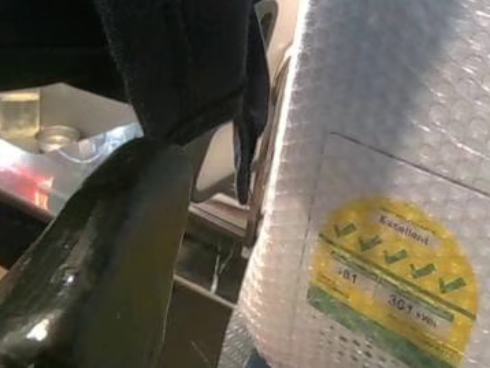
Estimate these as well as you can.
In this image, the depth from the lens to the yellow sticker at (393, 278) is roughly 26 centimeters.
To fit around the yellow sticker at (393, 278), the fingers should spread 8 centimeters.
